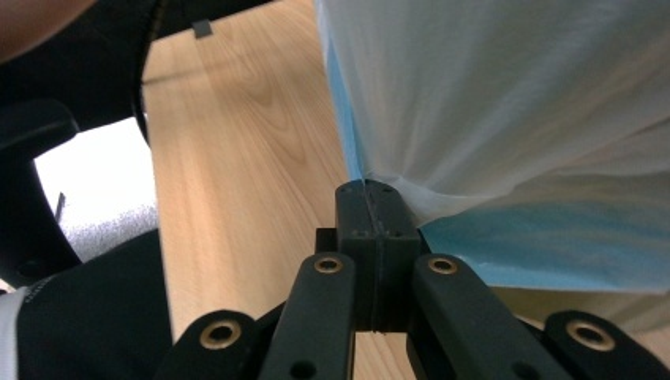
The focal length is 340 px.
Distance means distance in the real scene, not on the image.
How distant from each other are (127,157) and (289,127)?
4.036ft

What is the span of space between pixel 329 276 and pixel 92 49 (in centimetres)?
123.9

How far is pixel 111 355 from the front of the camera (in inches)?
9.01

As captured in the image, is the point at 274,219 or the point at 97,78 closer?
the point at 274,219

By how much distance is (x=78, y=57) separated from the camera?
3.269 ft

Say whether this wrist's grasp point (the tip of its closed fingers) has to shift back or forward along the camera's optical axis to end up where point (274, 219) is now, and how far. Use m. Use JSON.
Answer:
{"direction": "forward", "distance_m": 0.089}

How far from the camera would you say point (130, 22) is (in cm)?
96.9

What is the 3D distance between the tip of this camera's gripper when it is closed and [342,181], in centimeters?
10.1

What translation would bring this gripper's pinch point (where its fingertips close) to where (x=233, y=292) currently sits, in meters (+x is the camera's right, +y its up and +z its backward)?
(-0.060, -0.045, -0.061)

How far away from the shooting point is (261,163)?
0.24 metres

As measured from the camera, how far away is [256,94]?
0.30 metres

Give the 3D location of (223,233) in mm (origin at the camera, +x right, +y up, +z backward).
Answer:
(-64, -26, -200)

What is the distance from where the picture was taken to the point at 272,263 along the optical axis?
0.594 ft

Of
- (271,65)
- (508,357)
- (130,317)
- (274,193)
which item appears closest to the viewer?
(508,357)

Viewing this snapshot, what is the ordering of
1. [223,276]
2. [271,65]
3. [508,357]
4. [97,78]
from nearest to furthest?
[508,357]
[223,276]
[271,65]
[97,78]

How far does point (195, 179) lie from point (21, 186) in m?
0.22

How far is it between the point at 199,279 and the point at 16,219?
0.28m

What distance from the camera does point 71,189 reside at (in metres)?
1.20

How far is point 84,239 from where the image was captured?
3.485 ft

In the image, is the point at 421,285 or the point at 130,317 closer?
the point at 421,285

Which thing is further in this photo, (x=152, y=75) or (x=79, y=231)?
(x=79, y=231)

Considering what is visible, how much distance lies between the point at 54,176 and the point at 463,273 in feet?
5.14

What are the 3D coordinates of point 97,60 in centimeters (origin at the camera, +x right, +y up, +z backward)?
(-70.6, 38.3, -101.5)

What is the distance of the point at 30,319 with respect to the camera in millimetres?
251

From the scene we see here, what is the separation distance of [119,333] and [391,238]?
0.24 metres

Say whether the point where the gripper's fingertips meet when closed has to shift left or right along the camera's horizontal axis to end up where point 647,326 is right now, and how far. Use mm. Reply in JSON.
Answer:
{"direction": "right", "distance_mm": 101}

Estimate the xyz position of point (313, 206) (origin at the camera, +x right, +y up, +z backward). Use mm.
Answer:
(-12, -10, -202)
